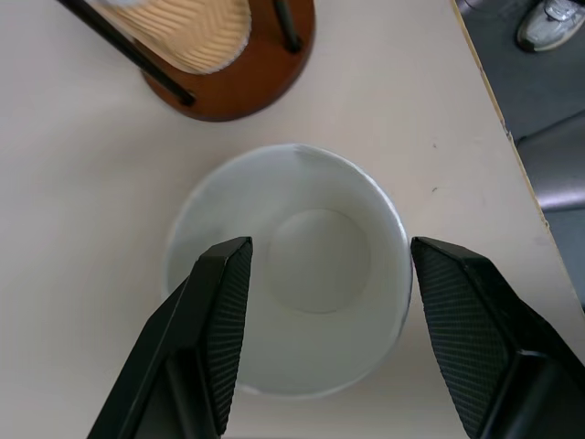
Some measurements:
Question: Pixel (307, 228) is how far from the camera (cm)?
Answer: 18.5

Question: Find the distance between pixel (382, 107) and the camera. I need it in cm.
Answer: 19.3

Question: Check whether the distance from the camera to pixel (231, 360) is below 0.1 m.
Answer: yes

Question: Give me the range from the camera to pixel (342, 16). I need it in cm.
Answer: 19.9

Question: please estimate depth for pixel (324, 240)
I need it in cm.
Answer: 18.3

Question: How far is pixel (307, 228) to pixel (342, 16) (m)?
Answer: 0.121

